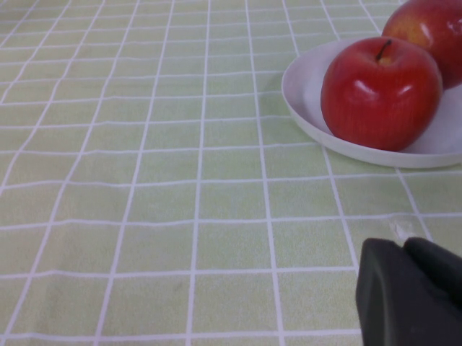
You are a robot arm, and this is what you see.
Determine whether the apple near <382, 88> is narrower than 3cm.
A) Yes
B) No
=> B
As seen in the photo, which lies farther from the camera: the white plate or the apple near <382, 88>?
A) the apple
B) the white plate
=> B
